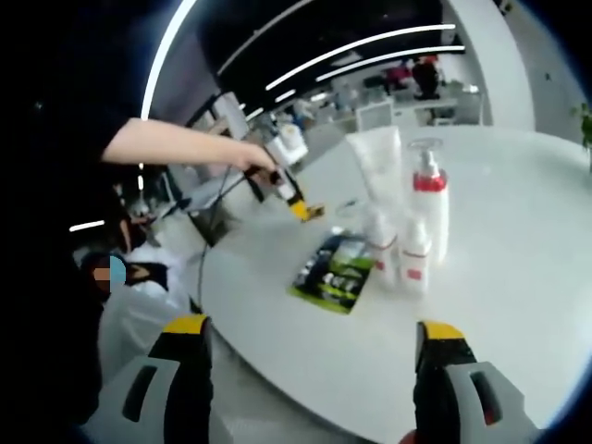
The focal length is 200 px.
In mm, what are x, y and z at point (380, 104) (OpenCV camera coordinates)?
(675, -1173, 1445)

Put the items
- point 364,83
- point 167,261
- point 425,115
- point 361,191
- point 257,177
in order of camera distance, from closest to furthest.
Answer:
point 257,177
point 361,191
point 167,261
point 425,115
point 364,83

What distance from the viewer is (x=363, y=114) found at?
4.887 ft

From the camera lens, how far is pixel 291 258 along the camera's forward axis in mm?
376

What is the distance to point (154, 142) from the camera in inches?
10.08

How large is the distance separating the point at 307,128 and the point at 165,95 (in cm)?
246.2

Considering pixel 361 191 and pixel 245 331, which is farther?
pixel 361 191

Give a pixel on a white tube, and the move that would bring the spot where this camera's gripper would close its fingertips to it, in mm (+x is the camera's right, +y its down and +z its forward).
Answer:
(381,171), offset (71, -123, 73)

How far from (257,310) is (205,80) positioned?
0.688 metres

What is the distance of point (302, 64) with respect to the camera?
2838mm

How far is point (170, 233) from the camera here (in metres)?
1.360

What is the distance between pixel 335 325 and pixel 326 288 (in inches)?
2.55

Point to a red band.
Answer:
(429, 183)

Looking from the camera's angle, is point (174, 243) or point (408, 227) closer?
point (408, 227)

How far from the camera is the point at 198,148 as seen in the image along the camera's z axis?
1.051 ft

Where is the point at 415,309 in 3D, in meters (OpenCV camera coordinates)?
(0.128, 0.092, 0.194)

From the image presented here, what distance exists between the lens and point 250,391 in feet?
0.634

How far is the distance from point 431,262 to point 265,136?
0.371 m

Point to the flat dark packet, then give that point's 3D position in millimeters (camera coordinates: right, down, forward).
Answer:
[335, 268], at (44, 58, 303)

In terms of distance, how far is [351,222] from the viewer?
39.2cm
